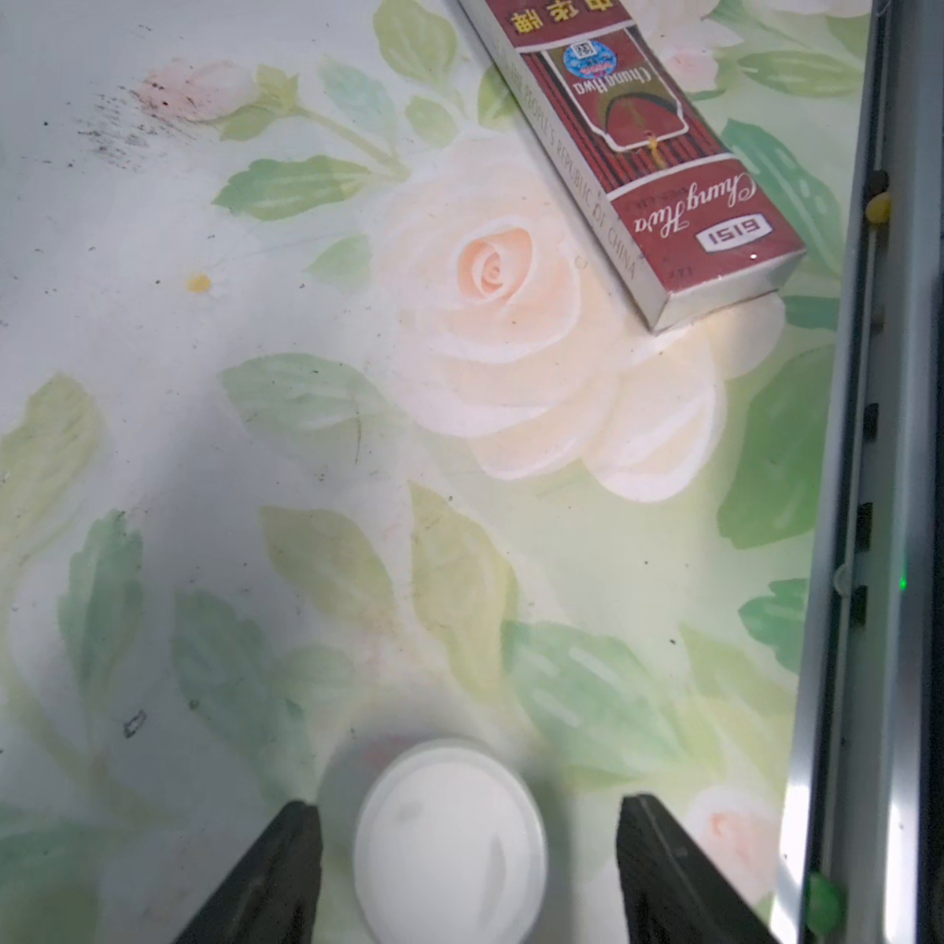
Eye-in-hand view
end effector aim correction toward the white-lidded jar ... 0.003 metres left, 0.001 metres down
